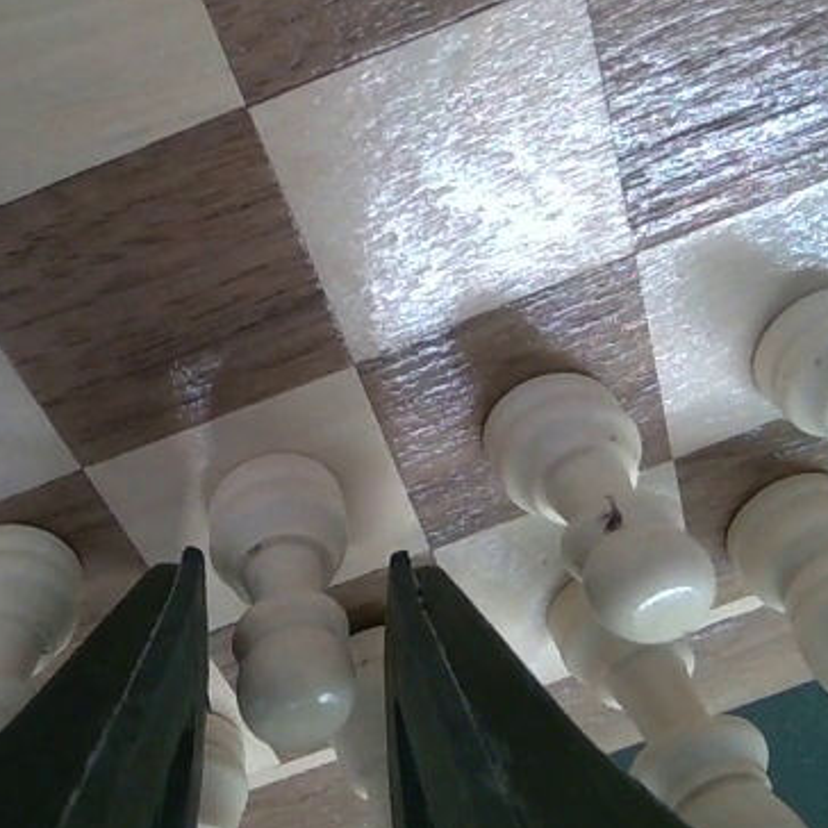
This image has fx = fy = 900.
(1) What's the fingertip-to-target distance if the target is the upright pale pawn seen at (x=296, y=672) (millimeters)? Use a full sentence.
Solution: The gap between the jaw tips and the upright pale pawn seen at (x=296, y=672) is about 16 millimeters.
